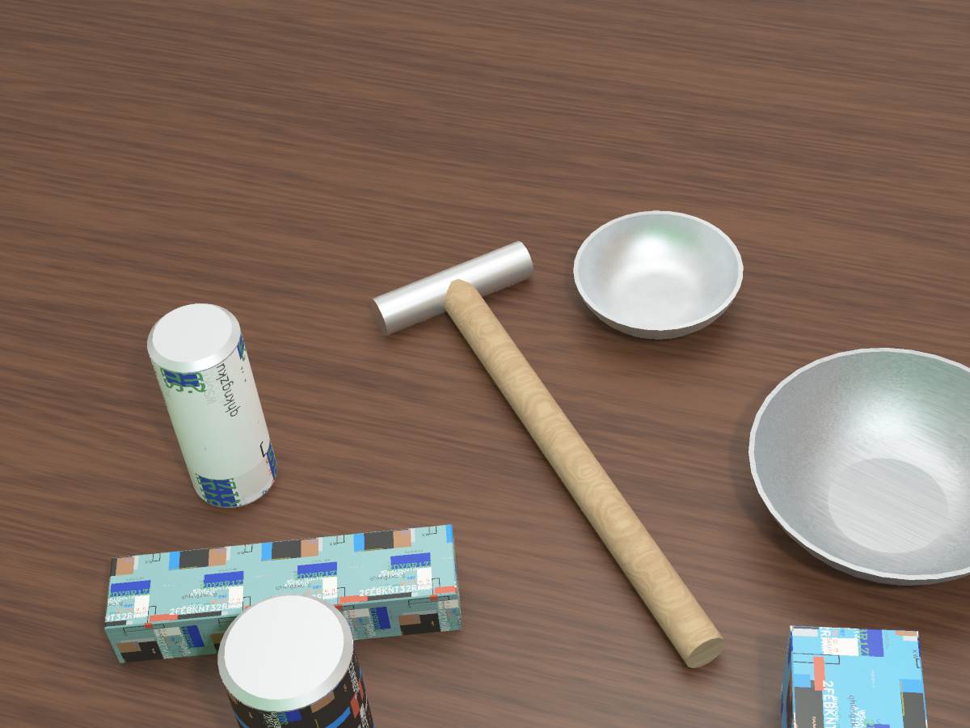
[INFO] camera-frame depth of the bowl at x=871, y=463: 0.96 metres
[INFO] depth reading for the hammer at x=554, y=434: 0.96 metres
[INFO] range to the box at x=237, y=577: 0.89 metres
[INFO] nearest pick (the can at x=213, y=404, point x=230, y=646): Point x=230, y=646
